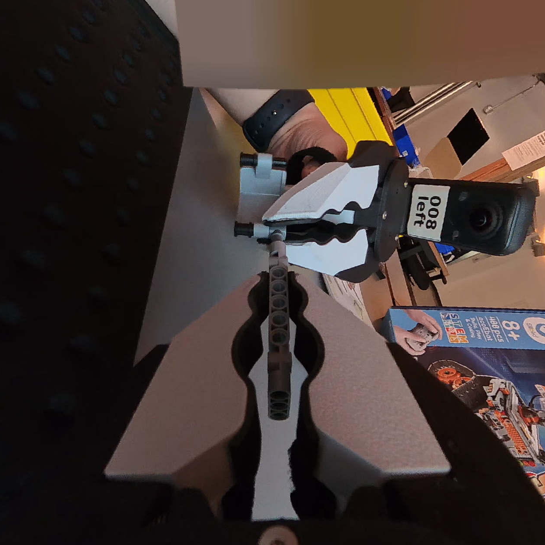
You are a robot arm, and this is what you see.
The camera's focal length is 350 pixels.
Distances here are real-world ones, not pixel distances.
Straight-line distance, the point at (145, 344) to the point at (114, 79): 13.9 centimetres.
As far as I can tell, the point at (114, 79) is 19.7 centimetres from the camera.
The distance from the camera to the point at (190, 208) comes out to 24.1 centimetres.
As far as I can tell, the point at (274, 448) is 20.9 centimetres from the camera.
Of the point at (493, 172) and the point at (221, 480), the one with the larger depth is the point at (493, 172).
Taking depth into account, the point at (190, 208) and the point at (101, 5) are 11.7 centimetres apart.
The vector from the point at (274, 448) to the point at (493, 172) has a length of 389.3 centimetres.
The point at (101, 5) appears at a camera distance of 21.5 centimetres.
